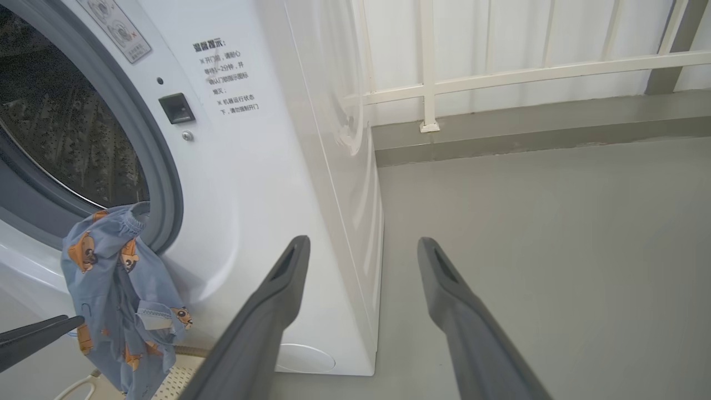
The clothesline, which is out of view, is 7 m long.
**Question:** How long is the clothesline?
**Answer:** The clothesline is 7 m long.

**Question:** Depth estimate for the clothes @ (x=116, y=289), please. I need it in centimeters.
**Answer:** 31.7

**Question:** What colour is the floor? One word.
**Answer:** Grey

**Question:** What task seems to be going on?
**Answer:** Handling laundry at a washing machine

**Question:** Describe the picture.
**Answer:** A blue garment with orange animal prints hangs from the open door of a white front-loading machine, with gripper fingers in front and a grey floor and pale railing to the right.

